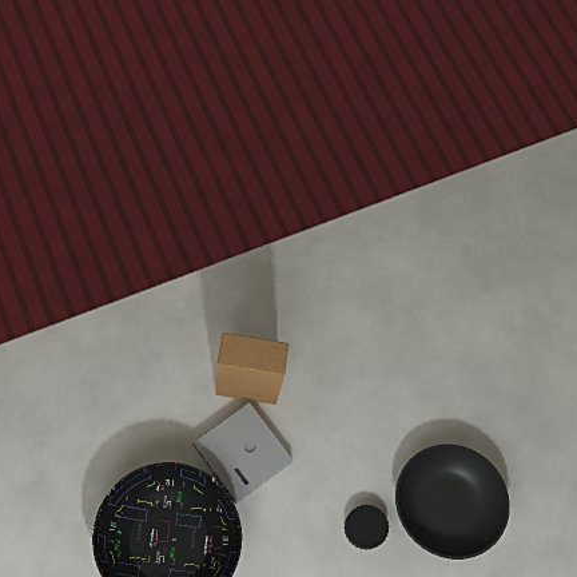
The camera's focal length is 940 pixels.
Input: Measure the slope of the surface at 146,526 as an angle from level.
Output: 0°
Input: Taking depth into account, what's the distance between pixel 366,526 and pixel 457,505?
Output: 0.09 m
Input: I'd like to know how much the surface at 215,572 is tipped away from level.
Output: 49°
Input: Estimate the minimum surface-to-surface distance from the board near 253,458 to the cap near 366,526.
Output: 0.07 m
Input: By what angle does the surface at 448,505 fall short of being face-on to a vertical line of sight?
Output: 0°
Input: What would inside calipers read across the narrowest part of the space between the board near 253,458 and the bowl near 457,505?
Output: 0.10 m
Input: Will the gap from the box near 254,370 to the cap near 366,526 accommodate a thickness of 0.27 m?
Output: no
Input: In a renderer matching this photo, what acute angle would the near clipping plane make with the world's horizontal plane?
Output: 21°
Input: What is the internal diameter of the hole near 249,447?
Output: 0.01 m
